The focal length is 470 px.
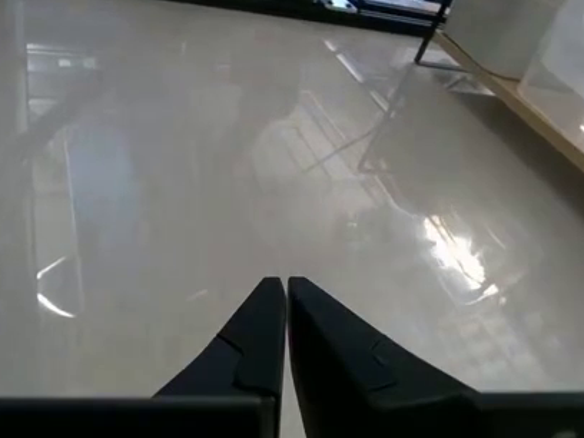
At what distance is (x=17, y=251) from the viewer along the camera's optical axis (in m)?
0.229

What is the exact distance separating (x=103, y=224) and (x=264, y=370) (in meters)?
0.225

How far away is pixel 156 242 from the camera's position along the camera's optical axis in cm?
26.3

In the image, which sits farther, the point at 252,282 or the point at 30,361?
the point at 252,282

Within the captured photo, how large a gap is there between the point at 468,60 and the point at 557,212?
0.194 m

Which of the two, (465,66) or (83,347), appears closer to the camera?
(83,347)

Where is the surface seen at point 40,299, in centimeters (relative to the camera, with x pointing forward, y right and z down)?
(21.4, -12.2, 3.9)

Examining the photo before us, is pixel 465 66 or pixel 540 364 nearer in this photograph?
pixel 540 364

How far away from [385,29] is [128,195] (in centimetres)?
52.6

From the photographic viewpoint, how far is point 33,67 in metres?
0.357

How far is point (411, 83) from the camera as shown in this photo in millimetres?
567

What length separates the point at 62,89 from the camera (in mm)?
346

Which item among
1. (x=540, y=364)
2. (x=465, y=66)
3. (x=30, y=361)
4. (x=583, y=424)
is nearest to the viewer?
(x=583, y=424)

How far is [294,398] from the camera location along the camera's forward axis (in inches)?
8.66

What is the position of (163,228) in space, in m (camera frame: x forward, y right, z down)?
(0.273, -0.077, 0.006)

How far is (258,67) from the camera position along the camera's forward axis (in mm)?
475

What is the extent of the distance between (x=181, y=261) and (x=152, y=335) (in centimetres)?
5.2

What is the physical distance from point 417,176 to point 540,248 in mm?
110

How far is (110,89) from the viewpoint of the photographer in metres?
0.366

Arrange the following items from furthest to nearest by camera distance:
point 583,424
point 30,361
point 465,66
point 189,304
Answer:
point 465,66 → point 189,304 → point 30,361 → point 583,424

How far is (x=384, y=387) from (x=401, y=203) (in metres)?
0.320

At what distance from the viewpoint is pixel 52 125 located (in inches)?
12.30

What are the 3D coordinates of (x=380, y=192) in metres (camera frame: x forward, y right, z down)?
(0.373, 0.068, -0.021)
